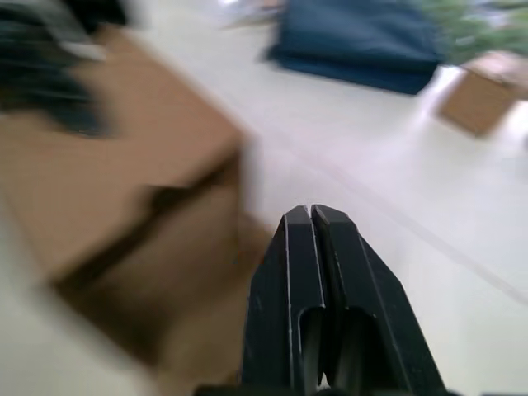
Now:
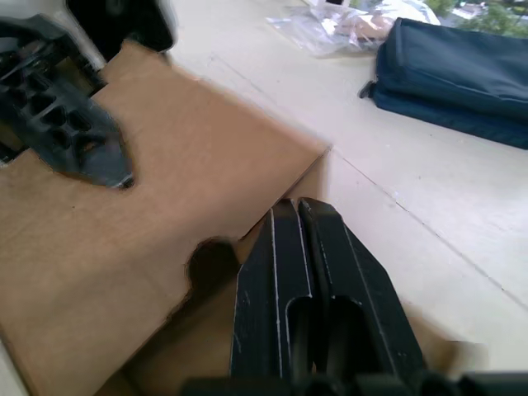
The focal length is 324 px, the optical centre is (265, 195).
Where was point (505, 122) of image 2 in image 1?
[380, 72]
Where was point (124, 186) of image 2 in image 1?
moved
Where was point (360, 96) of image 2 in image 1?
[260, 60]
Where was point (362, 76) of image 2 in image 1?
[263, 42]
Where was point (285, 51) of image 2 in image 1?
[190, 25]
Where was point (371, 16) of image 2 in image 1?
out of view
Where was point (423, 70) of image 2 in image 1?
[308, 32]
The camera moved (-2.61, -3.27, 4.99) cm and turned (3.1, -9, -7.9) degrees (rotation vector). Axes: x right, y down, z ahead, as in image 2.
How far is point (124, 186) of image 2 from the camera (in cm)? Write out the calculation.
Same point in image 1: it moved, so can't triangulate
Depth by eye ≈ 10.9 cm
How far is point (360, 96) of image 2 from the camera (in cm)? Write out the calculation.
Same point in image 1: (260, 60)
Lens distortion: small
With the camera's turn undone = (260, 60) rotated by (-3.1, 9, 7.9) degrees = (328, 82)
Parallax in x = 328 - 360 = -32 px
Pixels from centre = 328 - 265 = 63 px
Depth = (focal length × move right - pixels from centre × move ahead) / parallax = (324 × (-2.61) - 63 × 4.99) / (-32) = (-845.64 - 314.37) / (-32) = -1160.01 / (-32) = 36.3 cm
